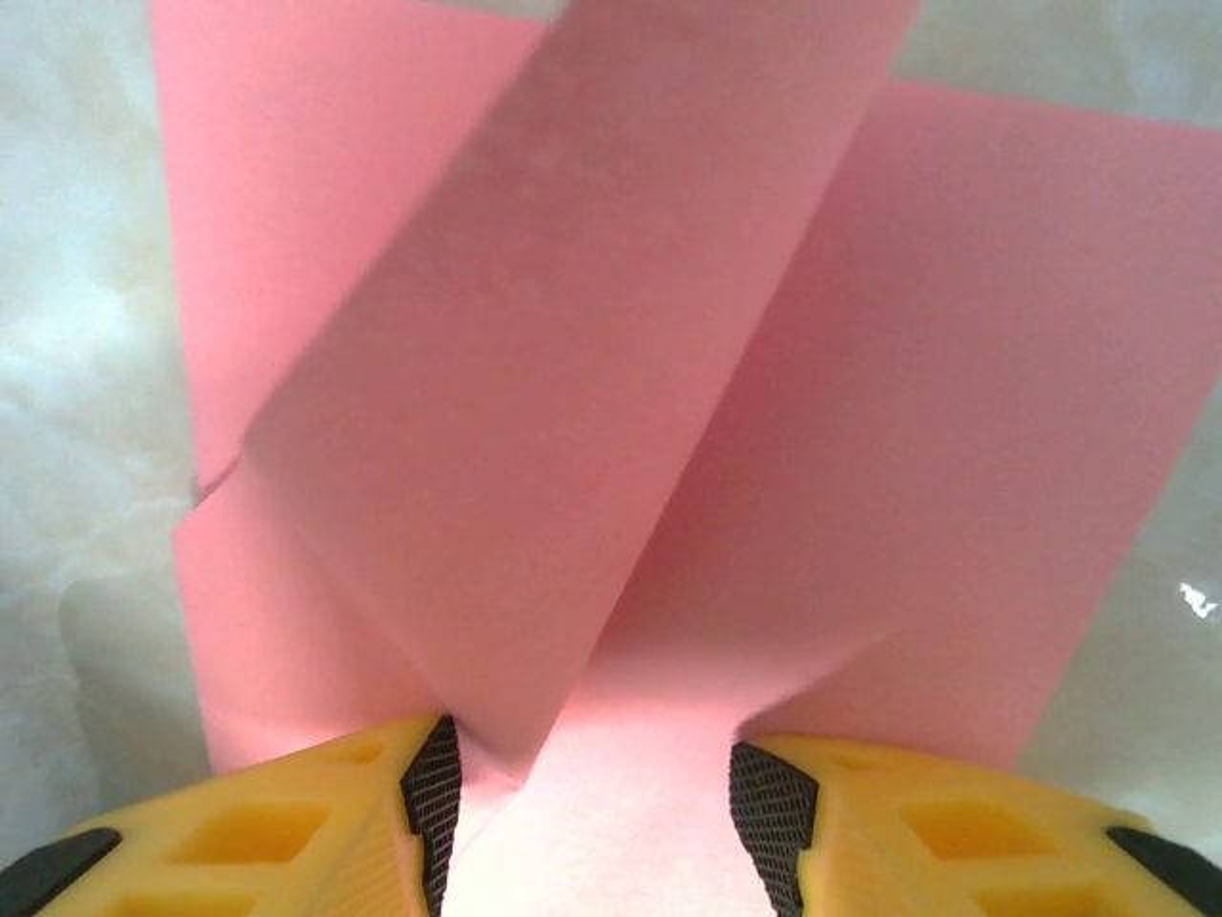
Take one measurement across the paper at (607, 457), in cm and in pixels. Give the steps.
Real size ≈ 9.4 cm
Edges: (201, 457), (1173, 457)
Size in the image = 1173 − 201 = 972 px
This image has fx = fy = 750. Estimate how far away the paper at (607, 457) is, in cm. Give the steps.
Distance = focal length × real size / size in the image = 750 × 9.4 / 972 = 7.3 cm
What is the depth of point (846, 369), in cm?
6.1
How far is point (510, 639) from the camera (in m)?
0.081
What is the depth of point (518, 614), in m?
0.080
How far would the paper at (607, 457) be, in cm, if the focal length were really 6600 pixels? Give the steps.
Distance = focal length × real size / size in the image = 6600 × 9.4 / 972 = 63.8 cm
